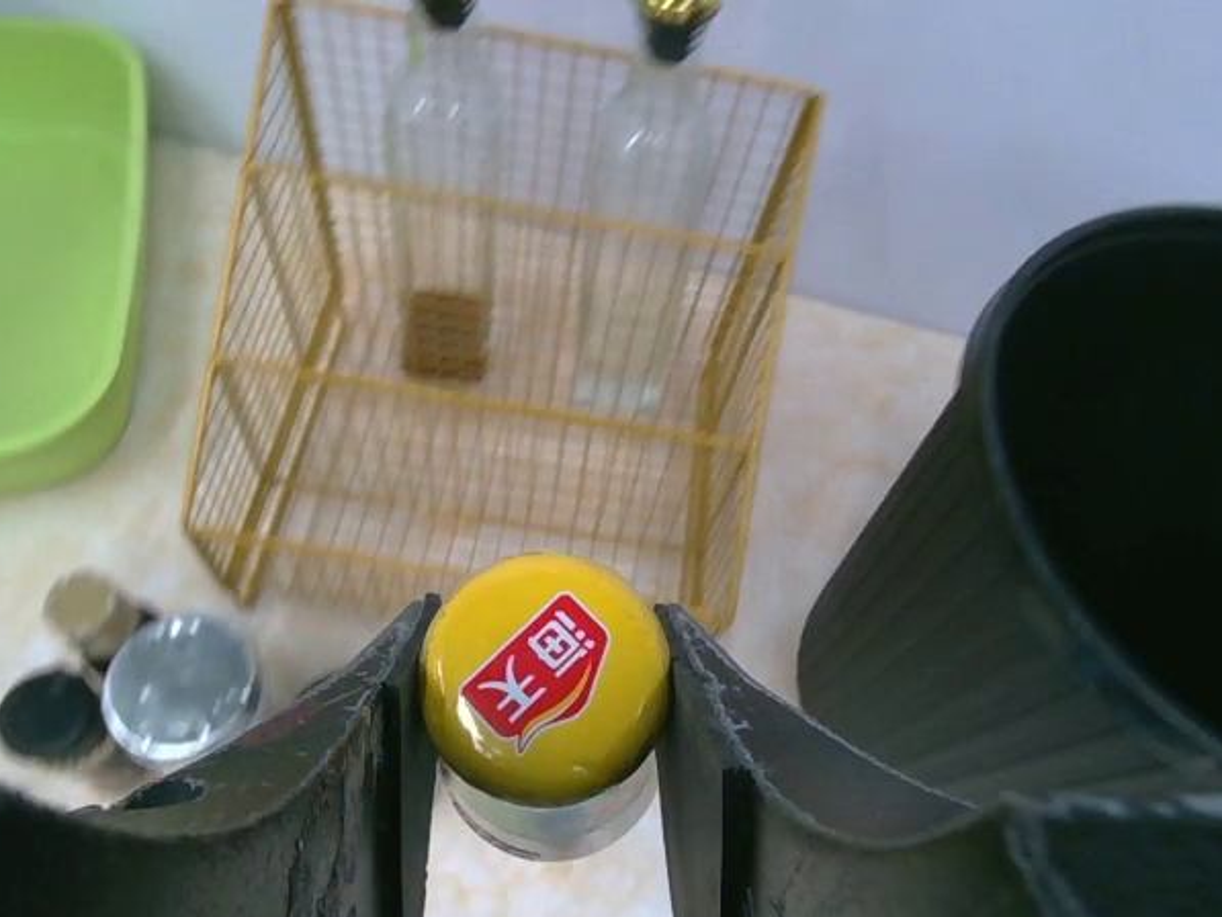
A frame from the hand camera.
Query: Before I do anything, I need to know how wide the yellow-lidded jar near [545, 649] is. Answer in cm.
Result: approximately 3.1 cm
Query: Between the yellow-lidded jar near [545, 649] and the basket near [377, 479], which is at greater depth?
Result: the basket
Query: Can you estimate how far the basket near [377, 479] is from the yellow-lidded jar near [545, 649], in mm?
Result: approximately 460 mm
